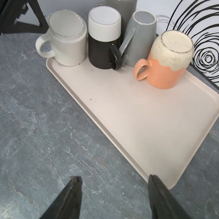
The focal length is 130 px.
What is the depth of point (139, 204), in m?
0.215
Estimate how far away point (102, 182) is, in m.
0.226
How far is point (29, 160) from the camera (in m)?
0.231
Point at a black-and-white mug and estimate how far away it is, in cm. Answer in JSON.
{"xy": [104, 38], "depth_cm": 27.8}
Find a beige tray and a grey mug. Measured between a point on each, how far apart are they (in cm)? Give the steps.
Beige tray: pixel (155, 123), depth ≈ 28.2 cm
Grey mug: pixel (142, 32), depth ≈ 28.0 cm
Gap across the image ≈ 18.5 cm
Depth gap = 28.2 - 28.0 = 0.2 cm
Straight-line distance = √(gap across the image² + depth gap²) = √(18.5² + 0.2²) = 18.5 cm
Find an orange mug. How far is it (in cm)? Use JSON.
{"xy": [166, 60], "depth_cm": 26.1}
